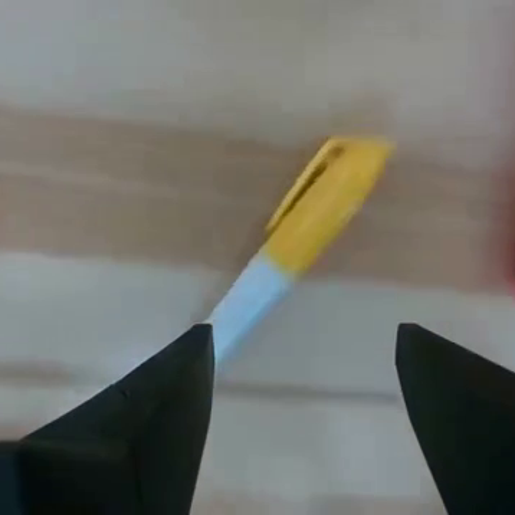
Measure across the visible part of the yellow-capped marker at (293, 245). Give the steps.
Real size ≈ 1.5 cm
Opposite edges: (267, 225), (314, 261)
Size in pixels = sqrt((314 - 267)^2 + (261 - 225)^2) = 59 px
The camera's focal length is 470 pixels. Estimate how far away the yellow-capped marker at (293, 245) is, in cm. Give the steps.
Depth = focal length * real size / size in pixels = 470 * 1.5 / 59 = 11.9 cm
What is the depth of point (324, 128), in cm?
10.7
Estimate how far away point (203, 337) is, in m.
0.10
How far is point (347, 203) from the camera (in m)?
0.11
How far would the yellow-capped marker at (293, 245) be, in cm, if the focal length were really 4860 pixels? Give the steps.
Depth = focal length * real size / size in pixels = 4860 * 1.5 / 59 = 123.6 cm
